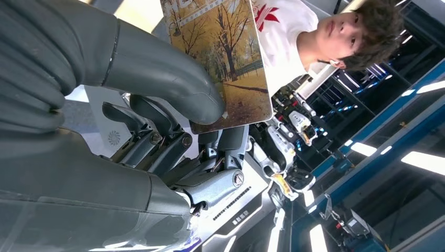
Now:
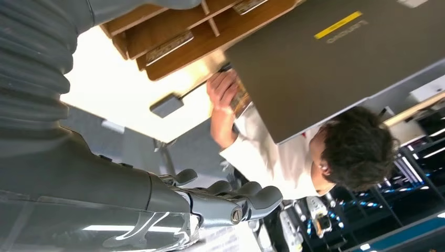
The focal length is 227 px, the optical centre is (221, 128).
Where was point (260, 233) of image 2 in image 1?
[254, 150]
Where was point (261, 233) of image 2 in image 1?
[255, 150]
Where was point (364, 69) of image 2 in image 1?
out of view
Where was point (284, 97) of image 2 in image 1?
out of view
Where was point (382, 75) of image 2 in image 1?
out of view
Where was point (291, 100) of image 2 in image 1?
out of view
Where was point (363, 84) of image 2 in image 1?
out of view
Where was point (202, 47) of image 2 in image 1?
out of view
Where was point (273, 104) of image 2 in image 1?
out of view
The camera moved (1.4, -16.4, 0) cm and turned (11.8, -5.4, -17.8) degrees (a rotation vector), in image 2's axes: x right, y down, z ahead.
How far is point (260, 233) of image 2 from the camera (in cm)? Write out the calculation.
Match in image 1: (254, 150)
Lens distortion: small
With the camera's turn undone = (254, 150) rotated by (-11.8, 5.4, 17.8) degrees = (262, 212)
Shift in y = 212 - 233 = -21 px
Pixels from centre = 212 - 128 = 84 px
Depth = (focal length * move down - pixels from centre * move ahead) / shift = (227 * (-16.4) - 84 * 0) / (-21) = (-3722.8 - 0) / (-21) = -3722.8 / (-21) = 177.3 cm
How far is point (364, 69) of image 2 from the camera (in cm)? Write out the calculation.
Match in image 1: out of view, so can't triangulate
Depth by eye ≈ 30.1 cm
